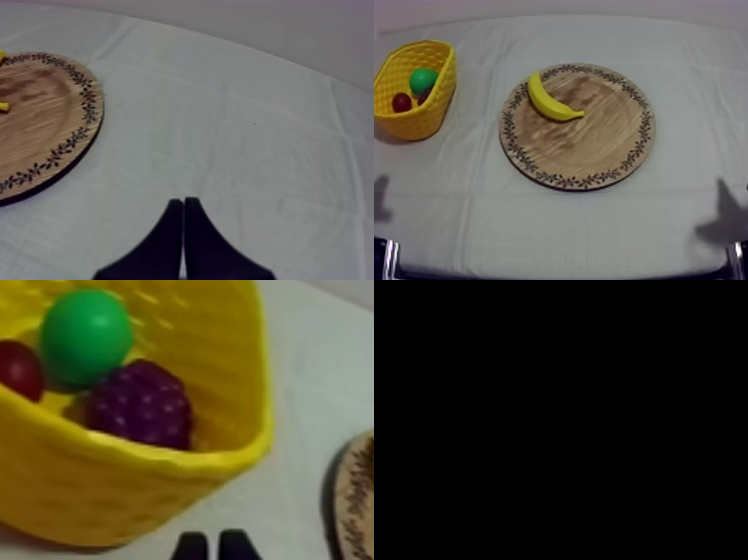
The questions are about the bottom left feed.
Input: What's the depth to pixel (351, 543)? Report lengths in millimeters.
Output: 359
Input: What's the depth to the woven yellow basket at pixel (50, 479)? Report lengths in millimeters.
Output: 240
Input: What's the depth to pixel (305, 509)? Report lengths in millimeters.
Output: 378
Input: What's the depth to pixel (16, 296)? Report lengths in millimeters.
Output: 383
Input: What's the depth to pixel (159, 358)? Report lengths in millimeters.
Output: 426
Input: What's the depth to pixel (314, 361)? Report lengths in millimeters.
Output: 521
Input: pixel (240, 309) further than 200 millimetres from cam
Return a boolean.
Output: True
